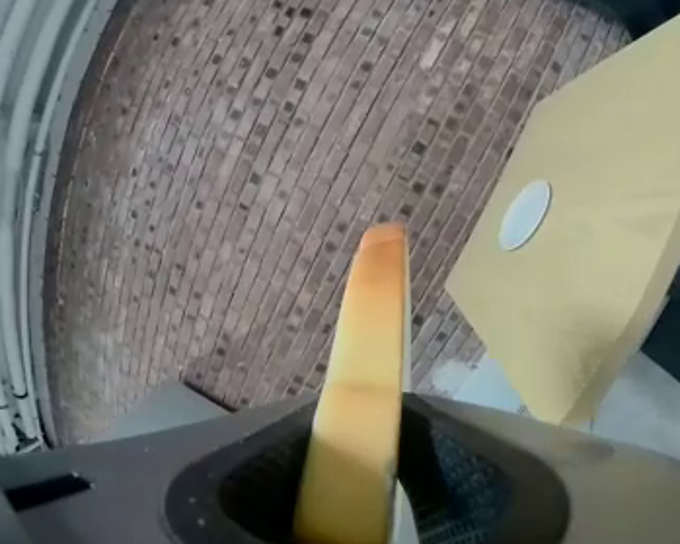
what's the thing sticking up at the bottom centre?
a yellow-orange gripper finger
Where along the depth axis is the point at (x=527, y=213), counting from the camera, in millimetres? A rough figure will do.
509
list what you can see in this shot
A brown patterned wood-look floor, a pale yellow panel with a white oval, a yellow-orange finger, a dark gripper body and some whitish tubes or rails on the left.
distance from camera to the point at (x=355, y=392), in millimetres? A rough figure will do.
96
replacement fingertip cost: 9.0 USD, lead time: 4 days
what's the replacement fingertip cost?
The replacement fingertip costs 9.0 USD.
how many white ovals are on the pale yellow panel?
just one
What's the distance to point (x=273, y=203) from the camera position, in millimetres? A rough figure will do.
1078
